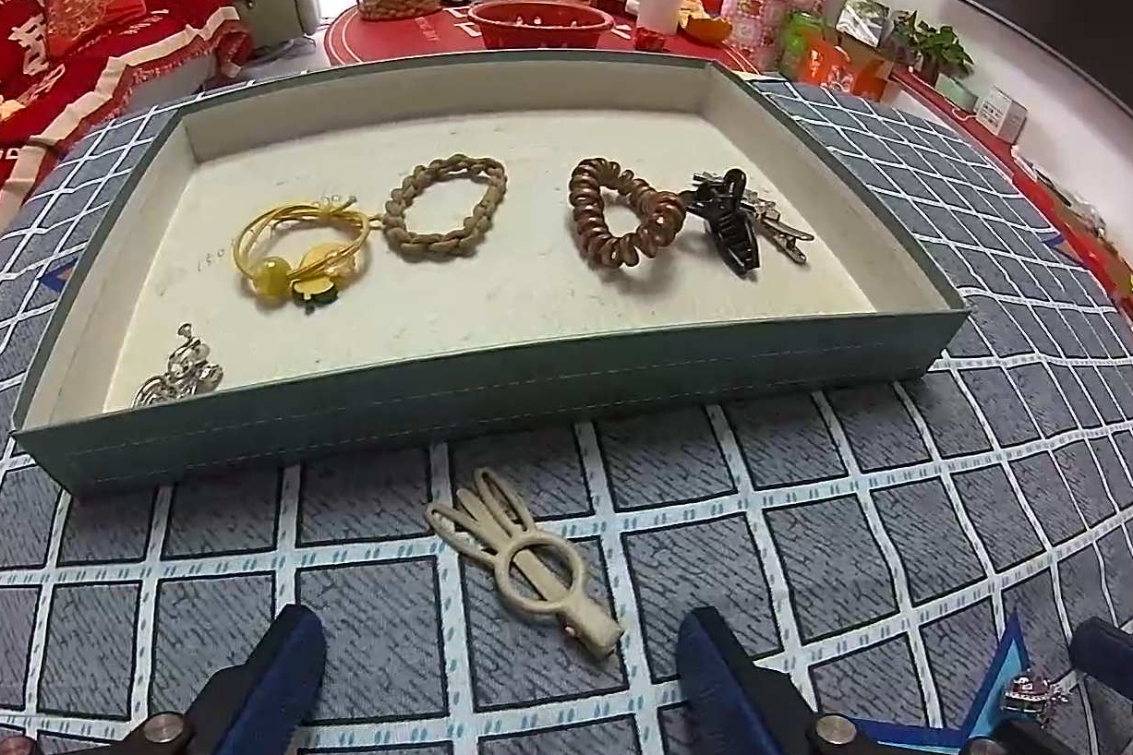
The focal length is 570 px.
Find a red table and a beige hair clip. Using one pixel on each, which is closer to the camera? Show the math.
Red table: pixel (409, 36), depth ≈ 70.6 cm
Beige hair clip: pixel (526, 580), depth ≈ 12.8 cm
Depths: 12.8 < 70.6
Closer to the camera: beige hair clip
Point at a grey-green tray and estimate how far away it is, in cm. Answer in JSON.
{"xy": [494, 404], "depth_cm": 13.8}
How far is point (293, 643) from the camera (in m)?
0.101
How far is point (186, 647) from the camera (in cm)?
11.9
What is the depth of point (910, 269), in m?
0.161
